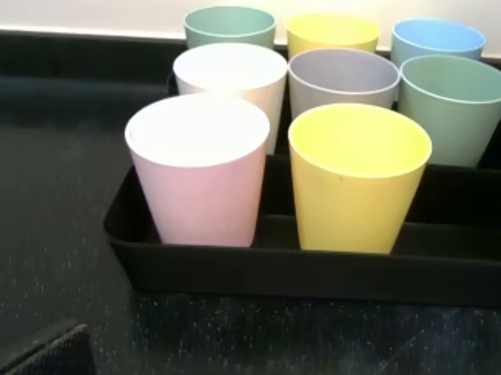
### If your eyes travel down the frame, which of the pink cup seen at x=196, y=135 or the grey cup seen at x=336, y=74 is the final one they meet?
the pink cup

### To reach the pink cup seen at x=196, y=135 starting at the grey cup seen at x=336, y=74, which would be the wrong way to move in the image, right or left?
right

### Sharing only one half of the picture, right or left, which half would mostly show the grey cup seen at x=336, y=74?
right

